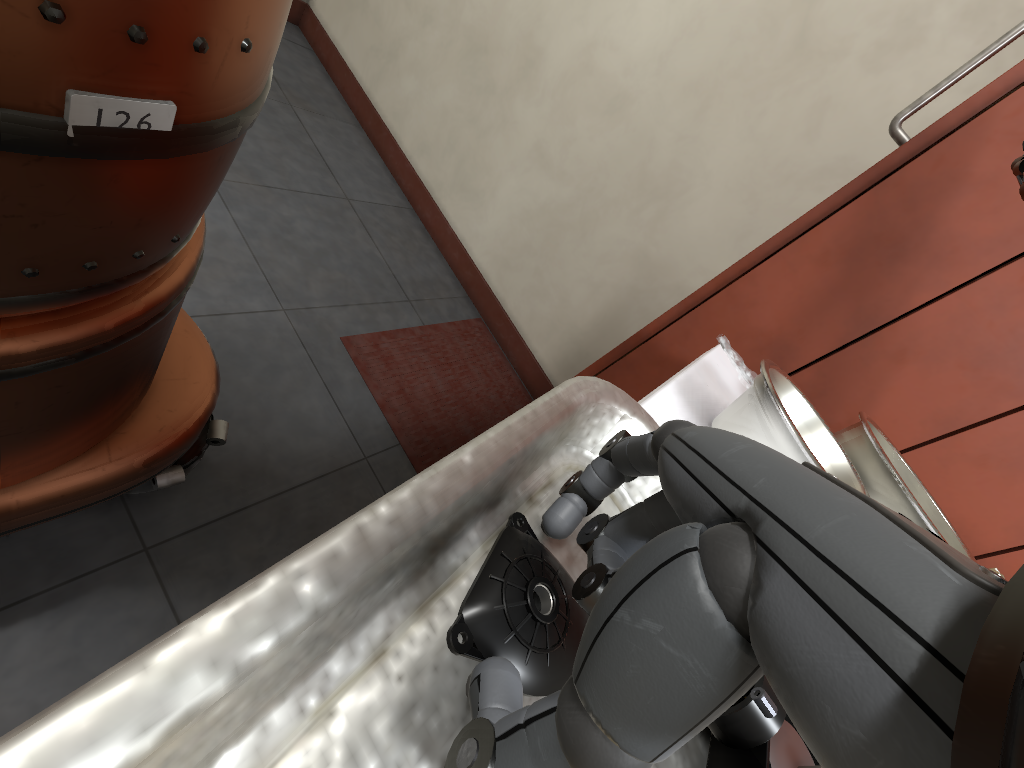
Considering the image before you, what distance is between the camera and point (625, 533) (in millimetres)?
133

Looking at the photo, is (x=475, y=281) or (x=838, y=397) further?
(x=475, y=281)

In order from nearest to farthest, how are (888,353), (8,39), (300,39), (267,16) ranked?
(8,39) < (267,16) < (888,353) < (300,39)

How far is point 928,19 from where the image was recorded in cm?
86.9

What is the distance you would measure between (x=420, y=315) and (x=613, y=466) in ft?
4.197

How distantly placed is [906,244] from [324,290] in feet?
3.739

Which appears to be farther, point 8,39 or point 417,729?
point 8,39

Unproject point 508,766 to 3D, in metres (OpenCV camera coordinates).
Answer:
(-0.001, 0.073, 0.086)

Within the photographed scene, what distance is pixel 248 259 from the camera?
3.459ft

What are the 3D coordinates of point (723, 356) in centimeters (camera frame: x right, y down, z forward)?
(23.2, -3.0, 49.3)

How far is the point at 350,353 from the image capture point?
1108 millimetres

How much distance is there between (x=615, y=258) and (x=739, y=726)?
1.266 meters

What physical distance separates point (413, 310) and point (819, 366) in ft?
3.531

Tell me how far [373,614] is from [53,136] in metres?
0.250

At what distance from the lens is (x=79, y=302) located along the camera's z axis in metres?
0.305

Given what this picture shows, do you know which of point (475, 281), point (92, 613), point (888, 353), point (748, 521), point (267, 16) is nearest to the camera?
point (748, 521)

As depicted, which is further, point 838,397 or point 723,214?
point 723,214

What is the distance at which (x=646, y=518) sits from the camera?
13.0cm

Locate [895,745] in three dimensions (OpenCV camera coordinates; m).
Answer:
(0.038, 0.036, 0.045)

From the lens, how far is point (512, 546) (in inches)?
5.52

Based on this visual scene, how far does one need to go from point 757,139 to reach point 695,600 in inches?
50.59

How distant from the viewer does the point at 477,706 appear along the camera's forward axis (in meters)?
0.103

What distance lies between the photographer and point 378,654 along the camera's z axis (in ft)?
0.342
